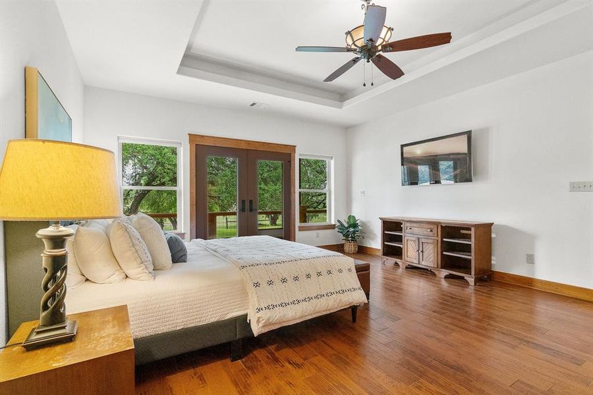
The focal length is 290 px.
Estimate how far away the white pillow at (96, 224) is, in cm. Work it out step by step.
Edges: (84, 221), (107, 226)
True size ≈ 16.8 cm
Size in pixels = sqrt((107 - 84)^2 + (226 - 221)^2) = 24 px
Depth = focal length * true size / size in pixels = 290 * 16.8 / 24 = 203.0 cm
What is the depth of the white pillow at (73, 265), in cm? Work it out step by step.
Edges: (74, 224), (75, 288)
True size ≈ 36.5 cm
Size in pixels = sqrt((75 - 74)^2 + (288 - 224)^2) = 64 px
Depth = focal length * true size / size in pixels = 290 * 36.5 / 64 = 165.4 cm
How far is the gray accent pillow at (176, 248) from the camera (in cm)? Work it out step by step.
Edges: (173, 233), (181, 263)
True size ≈ 25.3 cm
Size in pixels = sqrt((181 - 173)^2 + (263 - 233)^2) = 31 px
Depth = focal length * true size / size in pixels = 290 * 25.3 / 31 = 236.7 cm
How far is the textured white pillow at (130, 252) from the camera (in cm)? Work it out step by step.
Edges: (114, 219), (145, 280)
True size ≈ 42.2 cm
Size in pixels = sqrt((145 - 114)^2 + (280 - 219)^2) = 68 px
Depth = focal length * true size / size in pixels = 290 * 42.2 / 68 = 180.0 cm
